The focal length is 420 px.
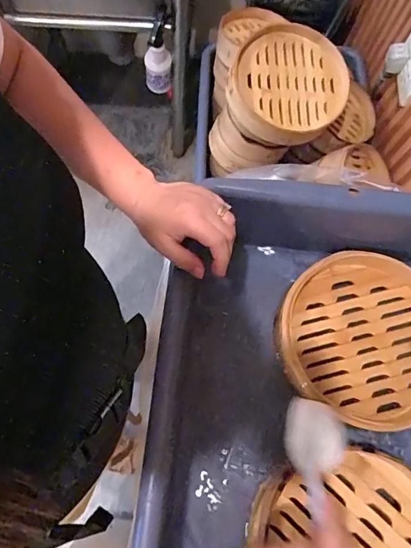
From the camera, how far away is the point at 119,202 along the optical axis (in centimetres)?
41.0

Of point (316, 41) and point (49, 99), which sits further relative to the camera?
point (316, 41)

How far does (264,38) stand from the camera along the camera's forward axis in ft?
2.32

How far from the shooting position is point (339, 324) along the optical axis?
53.8 centimetres

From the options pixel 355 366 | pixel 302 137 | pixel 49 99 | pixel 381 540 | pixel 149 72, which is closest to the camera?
pixel 49 99

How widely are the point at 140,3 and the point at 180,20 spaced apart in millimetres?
96

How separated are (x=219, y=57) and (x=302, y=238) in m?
0.49

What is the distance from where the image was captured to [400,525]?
465mm

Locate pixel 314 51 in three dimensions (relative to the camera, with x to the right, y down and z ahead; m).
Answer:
(0.194, -0.398, 0.722)

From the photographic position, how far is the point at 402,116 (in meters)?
0.79

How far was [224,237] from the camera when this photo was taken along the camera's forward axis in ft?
1.26

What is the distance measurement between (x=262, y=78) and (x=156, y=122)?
893mm

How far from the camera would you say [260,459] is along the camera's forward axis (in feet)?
1.68

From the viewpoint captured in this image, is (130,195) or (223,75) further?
(223,75)

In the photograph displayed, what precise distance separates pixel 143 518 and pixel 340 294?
0.34 m

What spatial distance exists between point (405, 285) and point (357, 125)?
0.42 meters

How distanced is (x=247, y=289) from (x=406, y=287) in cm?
20.0

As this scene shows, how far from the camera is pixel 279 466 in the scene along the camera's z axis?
506mm

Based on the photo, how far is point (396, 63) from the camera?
77.0 centimetres

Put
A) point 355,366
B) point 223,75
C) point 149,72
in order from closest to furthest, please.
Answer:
point 355,366 → point 223,75 → point 149,72

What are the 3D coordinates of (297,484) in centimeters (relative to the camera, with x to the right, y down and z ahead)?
(9.7, 22.2, 47.2)

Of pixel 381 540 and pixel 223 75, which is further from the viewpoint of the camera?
pixel 223 75

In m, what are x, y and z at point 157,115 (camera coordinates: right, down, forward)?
(-0.181, -0.595, 1.501)
